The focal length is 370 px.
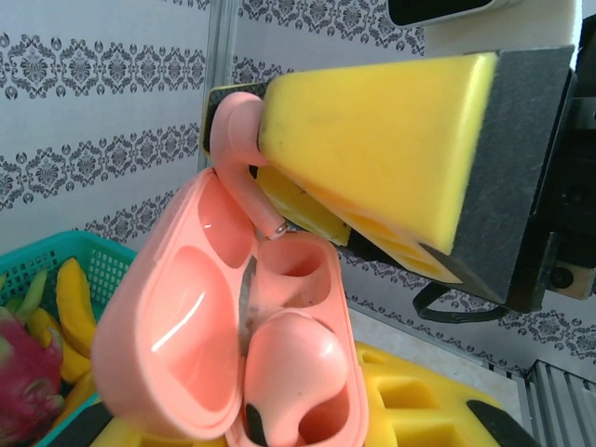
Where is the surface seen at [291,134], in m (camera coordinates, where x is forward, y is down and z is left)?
(0.064, -0.016, 0.000)

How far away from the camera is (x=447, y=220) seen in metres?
0.063

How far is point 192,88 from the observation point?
0.684m

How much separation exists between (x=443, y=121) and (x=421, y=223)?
17mm

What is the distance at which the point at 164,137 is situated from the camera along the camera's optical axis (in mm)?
667

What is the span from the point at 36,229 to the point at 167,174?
0.257 meters

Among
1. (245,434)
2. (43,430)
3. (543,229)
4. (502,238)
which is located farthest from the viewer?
(43,430)

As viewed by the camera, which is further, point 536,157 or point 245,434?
point 536,157

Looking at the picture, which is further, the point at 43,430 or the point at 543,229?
the point at 43,430

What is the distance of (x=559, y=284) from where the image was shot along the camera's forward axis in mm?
102

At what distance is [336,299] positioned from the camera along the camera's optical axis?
0.074 metres

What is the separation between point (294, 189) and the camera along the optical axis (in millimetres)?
101

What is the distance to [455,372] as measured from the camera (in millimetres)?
589

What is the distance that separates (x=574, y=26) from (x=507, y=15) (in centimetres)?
2.0

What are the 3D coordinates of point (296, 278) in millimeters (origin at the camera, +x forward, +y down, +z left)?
(86, 12, -1)

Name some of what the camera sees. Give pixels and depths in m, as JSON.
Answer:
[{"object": "open pink charging case", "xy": [172, 345], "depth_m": 0.052}]

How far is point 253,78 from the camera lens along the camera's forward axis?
2.274 ft

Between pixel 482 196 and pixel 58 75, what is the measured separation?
54.4 centimetres
